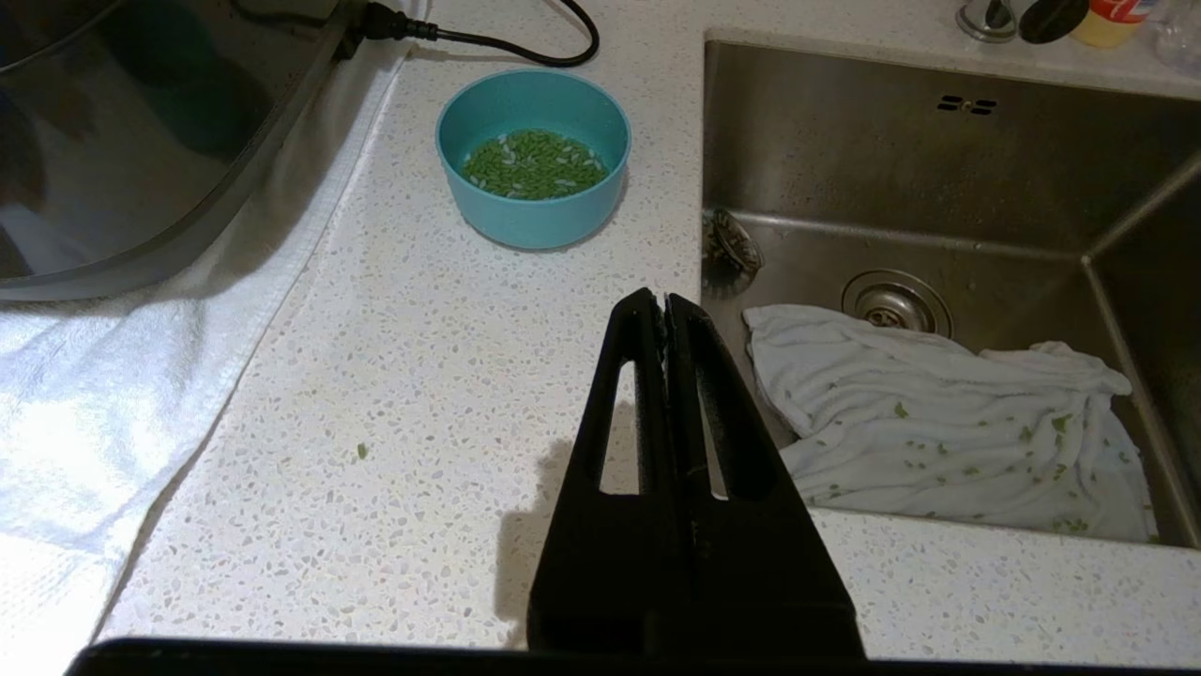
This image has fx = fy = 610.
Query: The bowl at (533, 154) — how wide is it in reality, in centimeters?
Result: 10.6 centimeters
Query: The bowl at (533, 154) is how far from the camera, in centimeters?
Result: 37.7 centimeters
